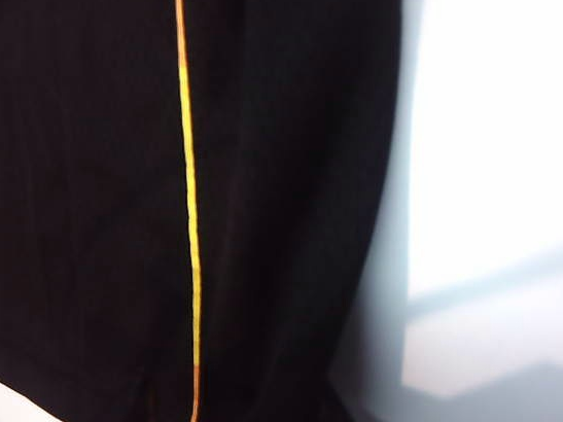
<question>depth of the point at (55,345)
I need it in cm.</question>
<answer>18.2 cm.</answer>
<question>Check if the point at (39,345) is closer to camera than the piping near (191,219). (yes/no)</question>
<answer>No.</answer>
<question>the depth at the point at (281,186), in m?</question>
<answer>0.103 m.</answer>
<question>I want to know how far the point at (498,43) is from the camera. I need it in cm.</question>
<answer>7.6 cm.</answer>
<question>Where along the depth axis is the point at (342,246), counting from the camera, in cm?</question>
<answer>10.0 cm.</answer>
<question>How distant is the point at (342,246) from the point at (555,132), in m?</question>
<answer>0.044 m.</answer>
